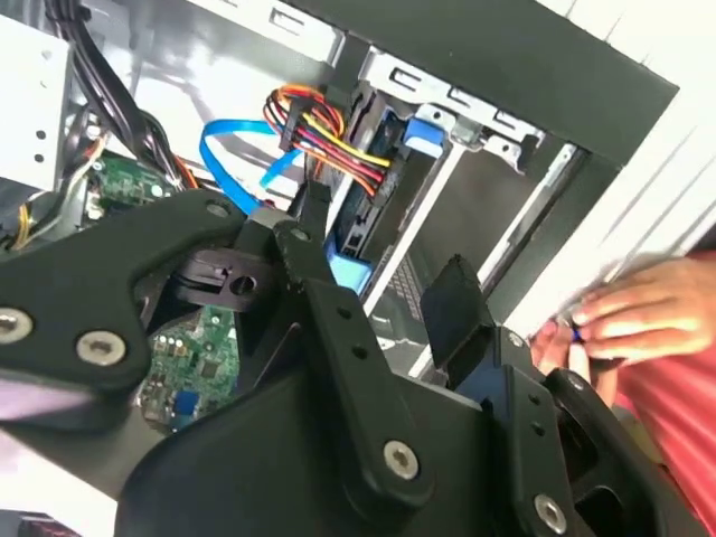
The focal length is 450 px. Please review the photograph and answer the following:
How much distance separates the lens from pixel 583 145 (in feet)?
0.607

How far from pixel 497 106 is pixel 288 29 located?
8.5 centimetres

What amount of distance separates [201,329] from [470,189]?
274 mm

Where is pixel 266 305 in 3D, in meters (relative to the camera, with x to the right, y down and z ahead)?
(-0.021, 0.009, 0.105)

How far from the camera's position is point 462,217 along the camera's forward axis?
297 mm

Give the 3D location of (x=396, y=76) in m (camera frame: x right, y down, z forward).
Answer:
(0.015, -0.072, 0.167)

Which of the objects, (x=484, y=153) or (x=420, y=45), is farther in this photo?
(x=484, y=153)

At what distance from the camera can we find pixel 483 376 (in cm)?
10.6

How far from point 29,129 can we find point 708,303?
0.508 m

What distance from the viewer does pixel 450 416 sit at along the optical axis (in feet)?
0.279

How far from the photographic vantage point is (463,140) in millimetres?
196

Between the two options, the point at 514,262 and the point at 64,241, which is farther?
the point at 514,262

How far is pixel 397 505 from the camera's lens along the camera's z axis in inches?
2.26

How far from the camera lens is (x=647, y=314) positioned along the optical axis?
0.405m

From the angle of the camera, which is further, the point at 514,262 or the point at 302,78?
the point at 302,78

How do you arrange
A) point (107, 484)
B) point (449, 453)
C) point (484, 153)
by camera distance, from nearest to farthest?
point (107, 484)
point (449, 453)
point (484, 153)

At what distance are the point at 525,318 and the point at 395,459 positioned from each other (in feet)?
1.472

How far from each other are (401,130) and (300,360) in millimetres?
139

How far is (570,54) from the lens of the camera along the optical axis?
0.165 metres

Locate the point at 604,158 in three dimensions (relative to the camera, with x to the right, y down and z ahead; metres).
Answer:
(0.107, -0.046, 0.188)

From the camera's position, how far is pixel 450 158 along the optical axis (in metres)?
0.202

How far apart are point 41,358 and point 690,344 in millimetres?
477

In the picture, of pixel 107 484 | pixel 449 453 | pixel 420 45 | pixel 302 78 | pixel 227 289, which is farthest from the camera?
pixel 302 78
